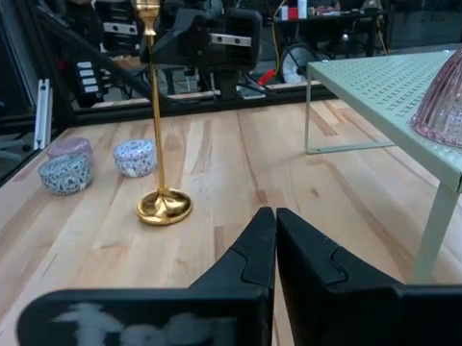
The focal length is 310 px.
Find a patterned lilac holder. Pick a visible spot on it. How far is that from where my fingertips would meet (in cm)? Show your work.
Where the fingertips would meet: at (281, 225), depth ~ 10.9 cm
Patterned lilac holder: at (135, 152), depth ~ 44.5 cm
Ahead = object depth - fingertip depth = 44.5 - 10.9 = 33.6 cm
Right of the fingertips ~ -17.6 cm
Down from the fingertips ~ -4.7 cm
Straight-line distance = sqrt(ahead**2 + right**2 + down**2) = sqrt(33.6**2 + (-17.6)**2 + (-4.7)**2) = 38.2 cm
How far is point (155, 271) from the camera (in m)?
0.30
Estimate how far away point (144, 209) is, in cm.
37.3
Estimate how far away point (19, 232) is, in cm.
36.5
